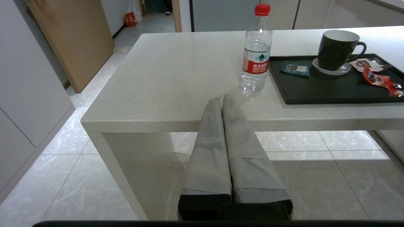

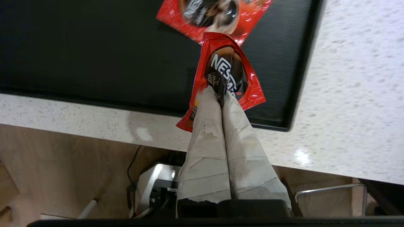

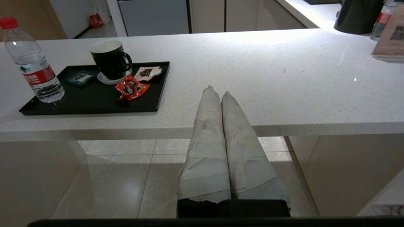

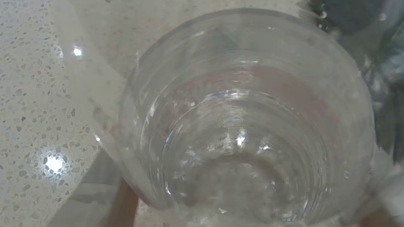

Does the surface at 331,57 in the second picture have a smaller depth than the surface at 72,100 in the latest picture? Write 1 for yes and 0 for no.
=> 1
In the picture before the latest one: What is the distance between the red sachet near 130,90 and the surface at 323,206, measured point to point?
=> 1124 mm.
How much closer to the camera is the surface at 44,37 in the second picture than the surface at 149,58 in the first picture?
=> 525 mm.
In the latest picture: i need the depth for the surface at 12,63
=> 241 mm.
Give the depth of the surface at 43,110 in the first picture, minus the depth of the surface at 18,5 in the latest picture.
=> 1288 mm.
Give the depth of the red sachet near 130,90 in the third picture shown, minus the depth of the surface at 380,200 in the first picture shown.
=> -655 mm.
